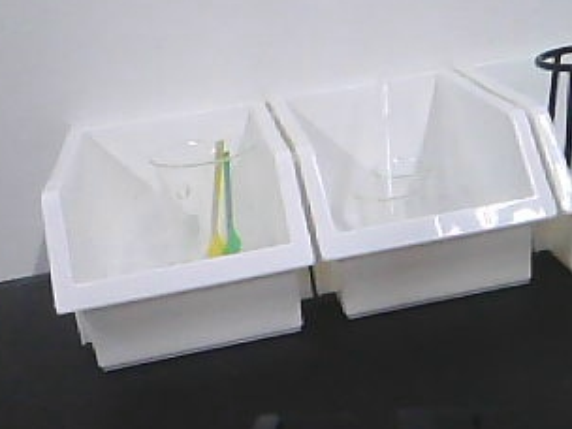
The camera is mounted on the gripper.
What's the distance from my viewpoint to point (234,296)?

Approximately 58.0 centimeters

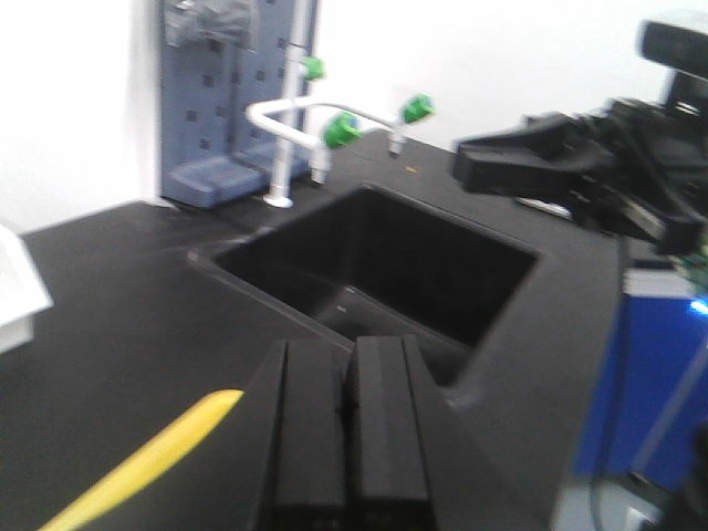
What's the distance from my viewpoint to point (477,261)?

Approximately 109.3 centimeters

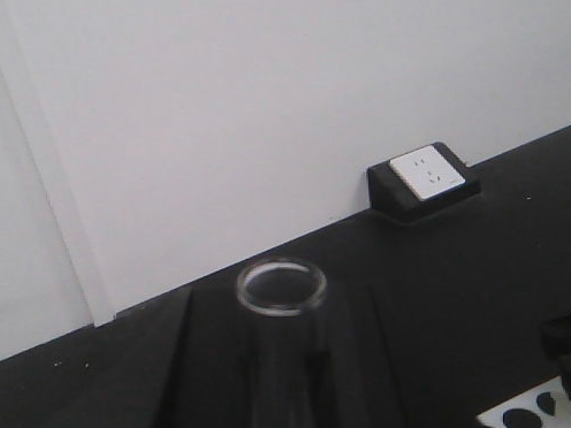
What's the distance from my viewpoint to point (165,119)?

Approximately 69.8 centimeters

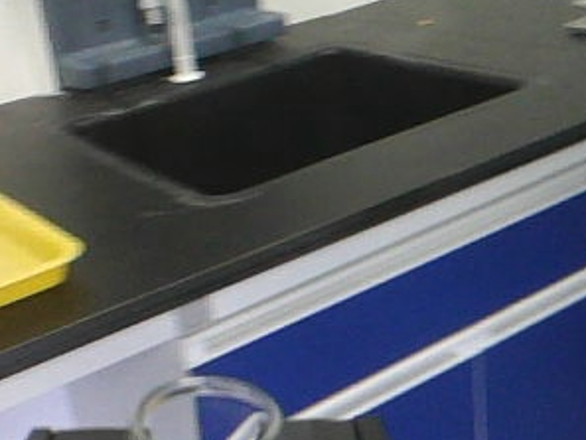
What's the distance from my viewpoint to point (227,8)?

Approximately 167.0 centimeters

